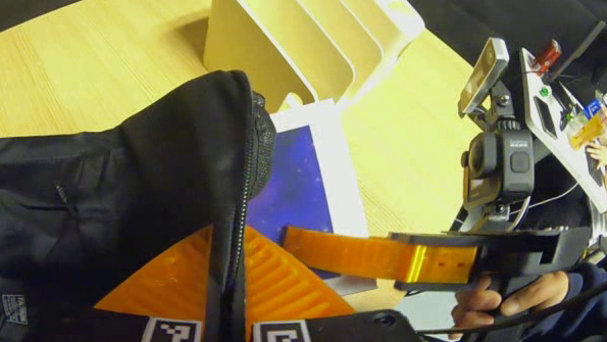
In camera coordinates, the spot at (x=83, y=61) has a depth of 0.403 m.
Of the two, the spot at (x=82, y=100) and the spot at (x=372, y=116), the one nearest the camera is the spot at (x=82, y=100).
The photo places the counter at (x=63, y=57) at a depth of 0.390 m.
The spot at (x=205, y=9) lies at roughly 0.548 m from the camera.
Comparing how far the spot at (x=79, y=111) and the spot at (x=422, y=76) are from the camera, the farther is the spot at (x=422, y=76).
The z-distance from the camera to the spot at (x=463, y=79) is 0.802 m.
The Euclidean distance from the spot at (x=83, y=61) to the counter at (x=63, y=57) measures 0.038 m.
